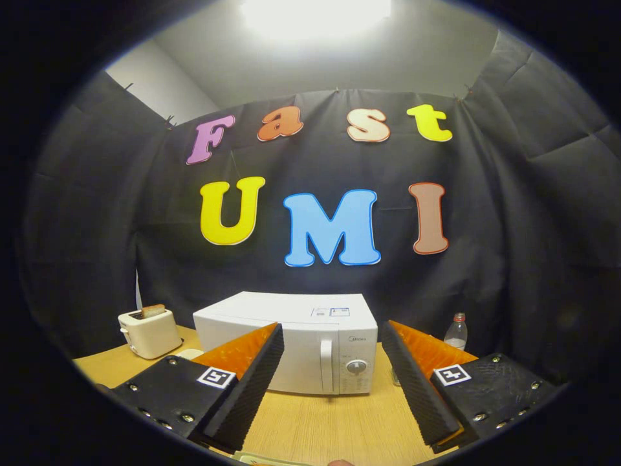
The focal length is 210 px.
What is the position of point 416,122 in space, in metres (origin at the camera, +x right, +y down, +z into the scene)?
(0.453, -0.581, 0.743)

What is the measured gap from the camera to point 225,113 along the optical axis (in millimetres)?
956

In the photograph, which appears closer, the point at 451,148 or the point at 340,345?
the point at 340,345

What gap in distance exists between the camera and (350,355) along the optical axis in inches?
12.96

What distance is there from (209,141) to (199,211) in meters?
0.451

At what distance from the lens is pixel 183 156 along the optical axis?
3.062ft

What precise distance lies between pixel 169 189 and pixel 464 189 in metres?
1.352

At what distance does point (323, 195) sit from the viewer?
30.71 inches

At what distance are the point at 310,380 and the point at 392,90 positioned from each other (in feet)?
4.453

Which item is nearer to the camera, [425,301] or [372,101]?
[425,301]

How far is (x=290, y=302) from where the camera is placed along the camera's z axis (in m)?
0.527

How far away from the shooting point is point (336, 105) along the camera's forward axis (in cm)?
83.5

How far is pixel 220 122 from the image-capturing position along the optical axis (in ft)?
3.114

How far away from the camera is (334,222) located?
75.8cm

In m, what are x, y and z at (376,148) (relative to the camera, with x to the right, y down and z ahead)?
(0.258, -0.396, 0.765)

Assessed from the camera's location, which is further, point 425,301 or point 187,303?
point 187,303

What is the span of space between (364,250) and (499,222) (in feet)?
1.857
